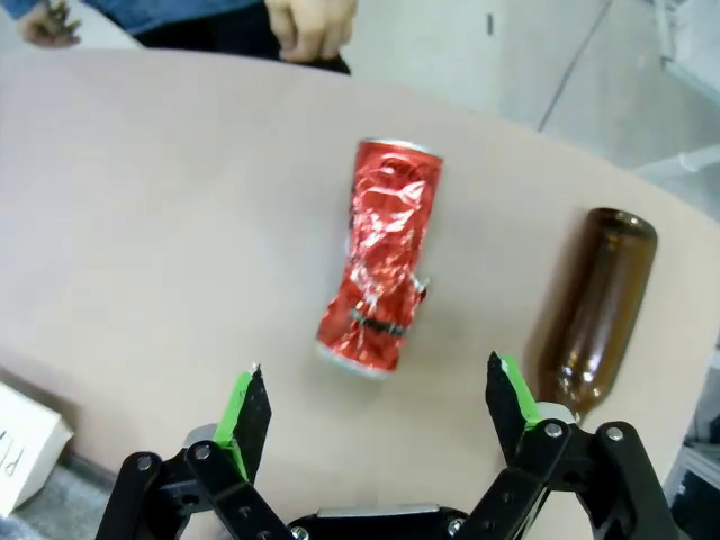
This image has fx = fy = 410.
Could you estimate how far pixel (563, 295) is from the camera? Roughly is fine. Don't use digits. twenty-five centimetres
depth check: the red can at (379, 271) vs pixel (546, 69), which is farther pixel (546, 69)
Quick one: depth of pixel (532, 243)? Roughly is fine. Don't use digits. twenty-six centimetres
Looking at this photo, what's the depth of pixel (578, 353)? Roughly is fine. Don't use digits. twenty-two centimetres
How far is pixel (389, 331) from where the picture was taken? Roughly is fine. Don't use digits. twenty-two centimetres
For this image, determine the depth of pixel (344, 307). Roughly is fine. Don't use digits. twenty-three centimetres
